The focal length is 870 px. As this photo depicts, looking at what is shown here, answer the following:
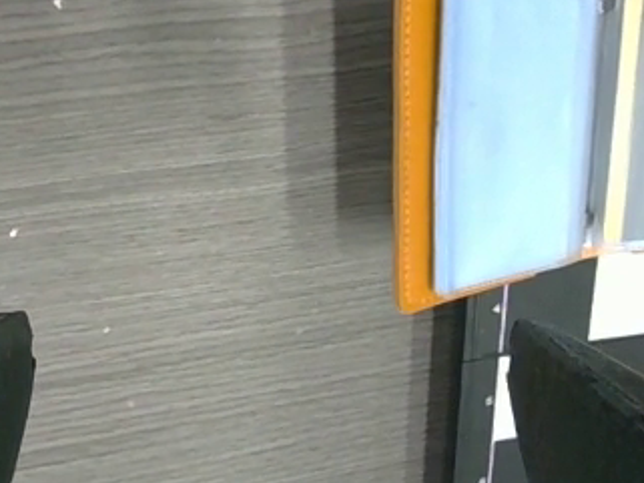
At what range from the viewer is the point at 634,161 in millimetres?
291

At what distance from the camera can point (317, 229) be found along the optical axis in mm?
302

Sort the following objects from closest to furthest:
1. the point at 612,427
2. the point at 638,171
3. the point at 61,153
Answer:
the point at 612,427
the point at 61,153
the point at 638,171

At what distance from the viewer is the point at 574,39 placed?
27.0 centimetres

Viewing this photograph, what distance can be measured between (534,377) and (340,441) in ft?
0.685

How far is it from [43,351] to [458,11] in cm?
17.3

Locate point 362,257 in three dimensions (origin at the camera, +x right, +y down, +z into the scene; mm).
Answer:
(14, 6, 310)

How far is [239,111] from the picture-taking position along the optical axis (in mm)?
279

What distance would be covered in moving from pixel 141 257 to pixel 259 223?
41mm

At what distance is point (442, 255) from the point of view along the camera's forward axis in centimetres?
28.5

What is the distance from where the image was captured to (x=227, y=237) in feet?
0.962

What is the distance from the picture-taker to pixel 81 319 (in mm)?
288

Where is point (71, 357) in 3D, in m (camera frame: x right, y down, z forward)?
(-0.085, 0.039, 0.291)

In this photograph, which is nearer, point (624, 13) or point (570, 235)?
point (624, 13)

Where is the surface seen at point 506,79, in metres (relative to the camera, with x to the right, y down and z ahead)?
(0.056, -0.050, 0.266)

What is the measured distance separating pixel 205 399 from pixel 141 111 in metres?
0.108

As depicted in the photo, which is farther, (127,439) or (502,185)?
(127,439)

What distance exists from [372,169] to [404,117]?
4.2cm

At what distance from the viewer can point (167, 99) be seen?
272 mm

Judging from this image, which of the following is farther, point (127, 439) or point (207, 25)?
point (127, 439)

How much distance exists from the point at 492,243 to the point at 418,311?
0.050 meters

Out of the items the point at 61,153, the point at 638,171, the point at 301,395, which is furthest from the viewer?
the point at 301,395

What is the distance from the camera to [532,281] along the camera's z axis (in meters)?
0.309
